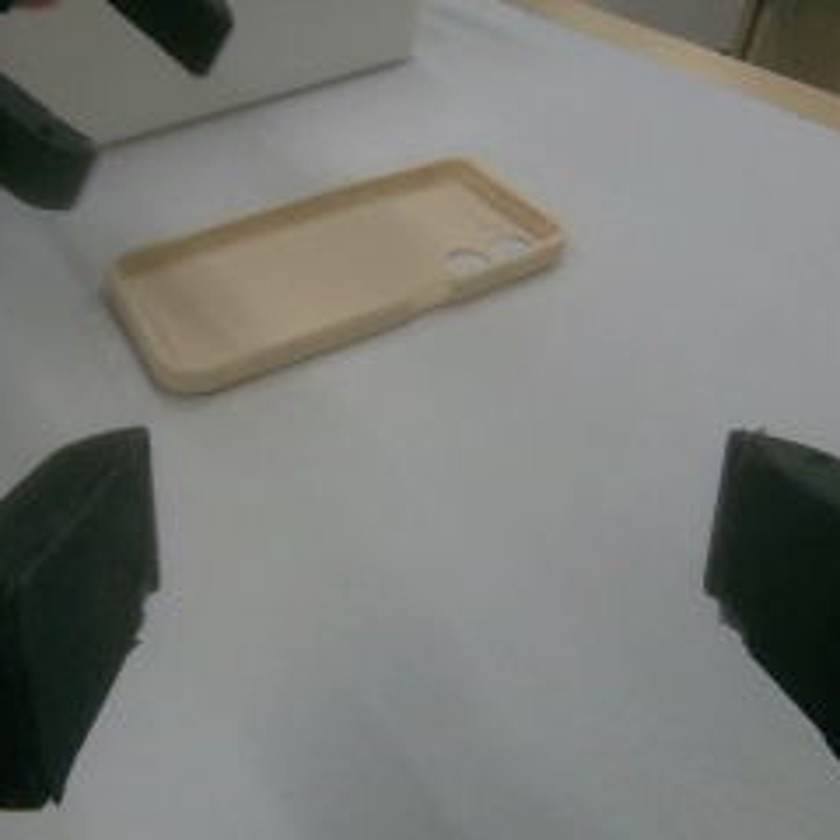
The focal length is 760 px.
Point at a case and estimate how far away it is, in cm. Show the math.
Position in the image: (323, 271)
Edges: (126, 337), (531, 202)
Span in the image = sqrt((531 - 126)**2 + (337 - 202)**2) = 427 px
Physical span ~ 17.3 cm
Distance from the camera = focal length * physical span / span in the image = 760 * 17.3 / 427 = 30.8 cm
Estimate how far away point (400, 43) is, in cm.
42.5
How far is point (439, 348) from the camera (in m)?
0.265
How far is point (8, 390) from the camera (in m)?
0.251
